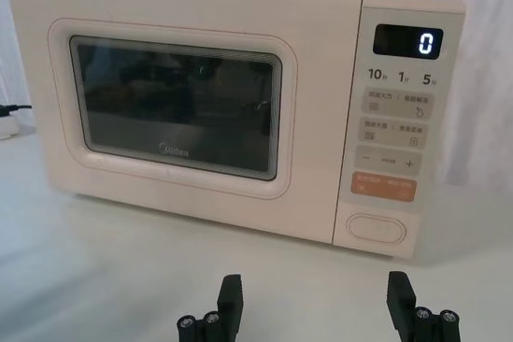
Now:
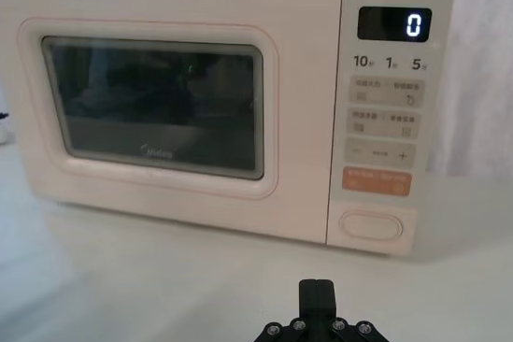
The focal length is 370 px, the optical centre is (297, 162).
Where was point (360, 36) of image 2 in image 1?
[375, 51]
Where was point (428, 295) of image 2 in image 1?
[427, 296]
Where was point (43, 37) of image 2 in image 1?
[71, 37]
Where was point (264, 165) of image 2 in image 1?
[277, 167]
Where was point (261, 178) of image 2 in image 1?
[273, 179]
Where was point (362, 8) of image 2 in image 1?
[378, 25]
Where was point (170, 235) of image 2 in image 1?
[182, 231]
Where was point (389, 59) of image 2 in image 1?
[401, 73]
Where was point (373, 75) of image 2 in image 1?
[385, 87]
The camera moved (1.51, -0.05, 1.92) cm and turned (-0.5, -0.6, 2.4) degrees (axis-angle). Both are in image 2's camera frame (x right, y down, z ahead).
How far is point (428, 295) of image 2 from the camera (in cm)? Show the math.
Match in image 1: (427, 296)
Lens distortion: small
Corrected for the turn = (427, 296) rotated by (0.5, 0.6, -2.4) degrees = (436, 287)
Shift in x = 436 - 428 = 8 px, too small to triangulate
Depth by eye ≈ 31.8 cm
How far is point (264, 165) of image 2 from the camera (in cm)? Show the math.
Match in image 1: (277, 167)
Lens distortion: small
Corrected for the turn = (277, 167) rotated by (0.5, 0.6, -2.4) degrees = (281, 165)
Shift in x = 281 - 264 = 17 px
Pixels from centre = 281 - 297 = -16 px
Depth = (focal length × move right - pixels from centre × move ahead) / shift = (370 × 1.51 - (-16) × 1.92) / 17 = (558.7 - (-30.72)) / 17 = 589.42 / 17 = 34.7 cm
